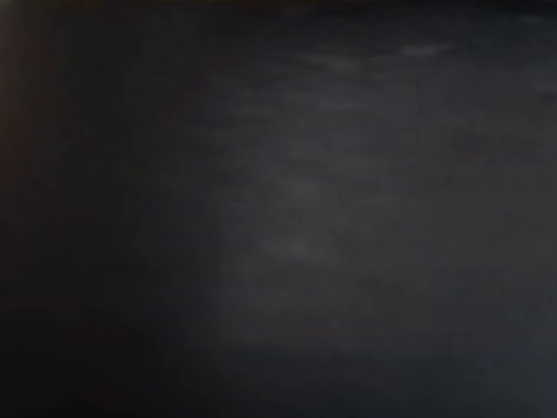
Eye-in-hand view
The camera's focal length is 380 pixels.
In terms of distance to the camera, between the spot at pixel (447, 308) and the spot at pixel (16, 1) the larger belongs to the spot at pixel (16, 1).
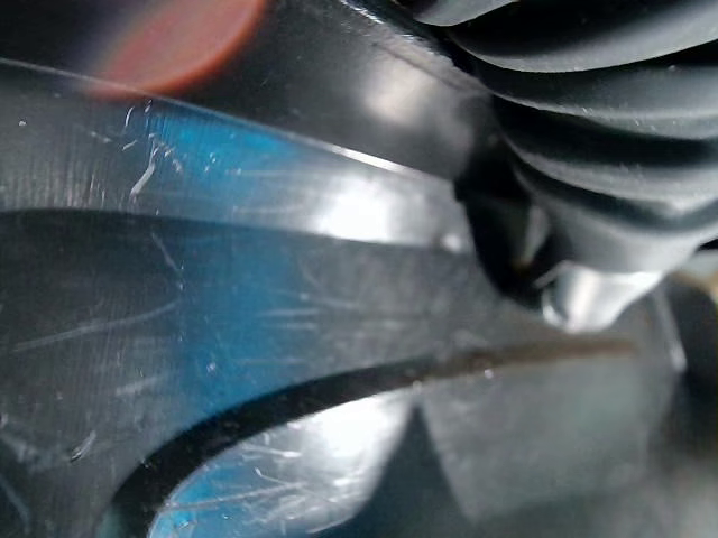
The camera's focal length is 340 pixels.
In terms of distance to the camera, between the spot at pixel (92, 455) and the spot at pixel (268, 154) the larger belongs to the spot at pixel (268, 154).
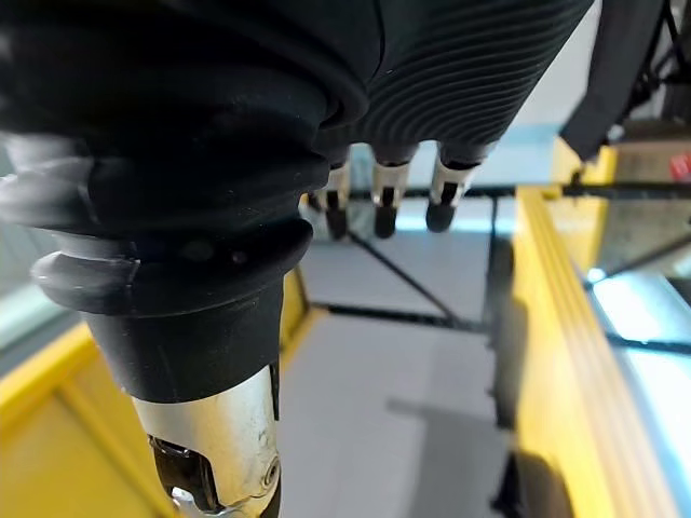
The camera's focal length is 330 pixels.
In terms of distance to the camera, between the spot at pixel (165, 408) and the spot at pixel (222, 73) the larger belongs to the spot at pixel (165, 408).
